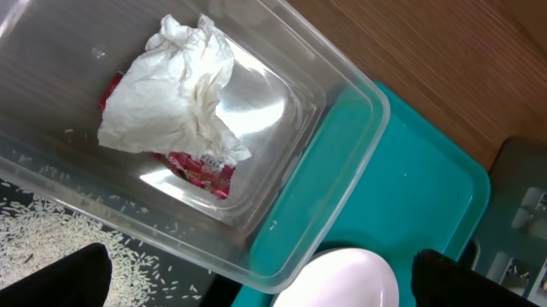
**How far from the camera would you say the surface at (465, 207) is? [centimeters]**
47.0 cm.

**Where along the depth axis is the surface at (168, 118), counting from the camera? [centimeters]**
25.2 cm.

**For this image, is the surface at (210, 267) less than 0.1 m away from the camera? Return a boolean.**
False

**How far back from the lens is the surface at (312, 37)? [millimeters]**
232 mm.

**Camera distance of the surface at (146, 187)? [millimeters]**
299 mm.

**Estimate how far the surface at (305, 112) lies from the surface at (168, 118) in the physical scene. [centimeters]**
15.0 cm.

